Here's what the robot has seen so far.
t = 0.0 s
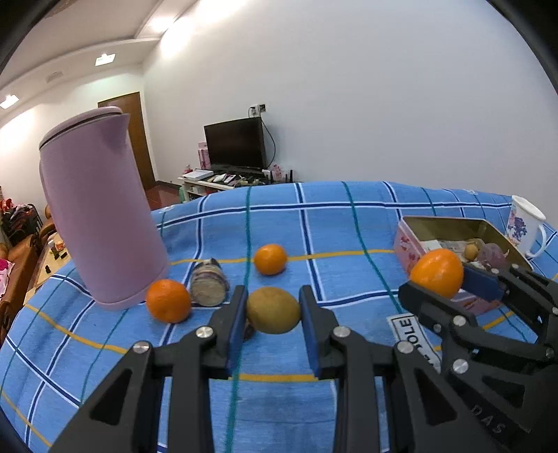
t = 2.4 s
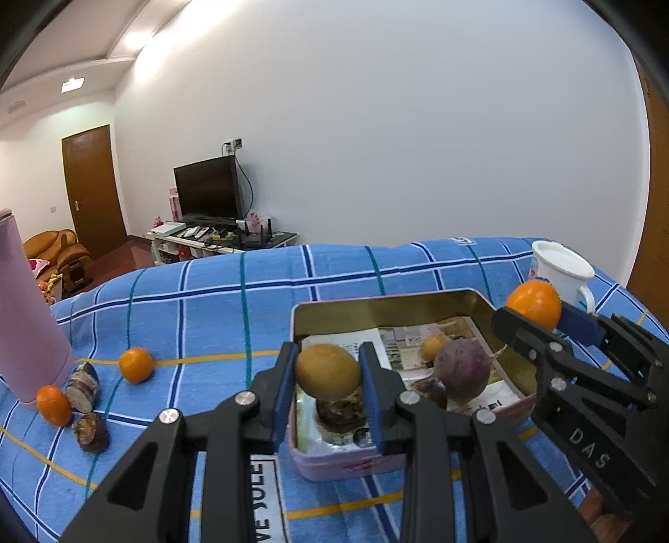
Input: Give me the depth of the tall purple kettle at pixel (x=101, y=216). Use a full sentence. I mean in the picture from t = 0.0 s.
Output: The tall purple kettle at pixel (x=101, y=216) sits 17.1cm from the camera.
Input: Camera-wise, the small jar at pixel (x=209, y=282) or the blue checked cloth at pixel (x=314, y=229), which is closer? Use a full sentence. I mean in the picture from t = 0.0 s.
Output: Comparing the small jar at pixel (x=209, y=282) with the blue checked cloth at pixel (x=314, y=229), the nearer to the camera is the small jar.
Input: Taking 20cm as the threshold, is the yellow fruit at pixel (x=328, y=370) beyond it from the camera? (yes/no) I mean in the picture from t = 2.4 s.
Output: no
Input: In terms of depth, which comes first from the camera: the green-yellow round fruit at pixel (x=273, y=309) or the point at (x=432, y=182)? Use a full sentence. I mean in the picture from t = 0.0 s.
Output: Between the green-yellow round fruit at pixel (x=273, y=309) and the point at (x=432, y=182), the lens is nearest to the green-yellow round fruit at pixel (x=273, y=309).
